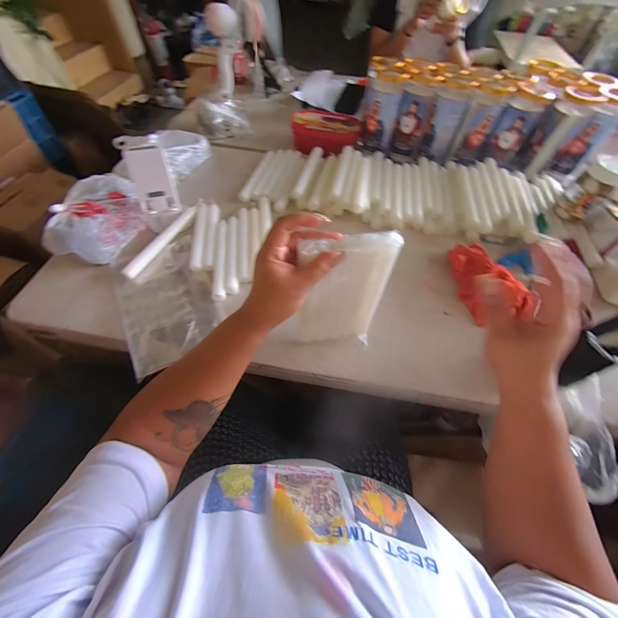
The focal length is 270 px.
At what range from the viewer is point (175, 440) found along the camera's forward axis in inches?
11.53

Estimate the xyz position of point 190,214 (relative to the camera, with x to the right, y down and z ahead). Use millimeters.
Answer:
(-258, -205, 591)

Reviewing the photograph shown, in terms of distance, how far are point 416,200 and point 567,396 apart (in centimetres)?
44.5

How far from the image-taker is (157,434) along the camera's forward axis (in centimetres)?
28.4

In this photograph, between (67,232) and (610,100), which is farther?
(610,100)

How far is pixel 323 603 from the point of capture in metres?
0.162

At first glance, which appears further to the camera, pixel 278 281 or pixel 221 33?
pixel 221 33

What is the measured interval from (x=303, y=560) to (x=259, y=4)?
1018 mm

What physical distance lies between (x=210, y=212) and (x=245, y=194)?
0.098 m

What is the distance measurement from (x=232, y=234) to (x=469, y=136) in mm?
627

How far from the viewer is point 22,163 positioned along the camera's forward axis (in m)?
1.394

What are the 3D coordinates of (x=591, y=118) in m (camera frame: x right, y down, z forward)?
(0.624, -0.421, 0.603)

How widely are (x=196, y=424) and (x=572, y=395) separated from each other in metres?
0.518

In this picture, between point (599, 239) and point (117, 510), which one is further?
point (599, 239)

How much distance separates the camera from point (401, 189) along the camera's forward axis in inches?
24.51

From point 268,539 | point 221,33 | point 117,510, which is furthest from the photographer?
point 221,33

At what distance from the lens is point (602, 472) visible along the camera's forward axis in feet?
1.274

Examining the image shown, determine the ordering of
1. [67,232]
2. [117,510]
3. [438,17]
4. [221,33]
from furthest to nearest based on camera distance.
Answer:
1. [438,17]
2. [221,33]
3. [67,232]
4. [117,510]

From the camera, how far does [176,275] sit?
504 millimetres

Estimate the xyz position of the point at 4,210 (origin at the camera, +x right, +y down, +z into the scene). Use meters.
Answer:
(-1.252, -0.404, 1.120)

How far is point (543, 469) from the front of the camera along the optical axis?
25.2 cm

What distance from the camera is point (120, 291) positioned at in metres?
0.490

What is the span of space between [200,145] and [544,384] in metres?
0.832
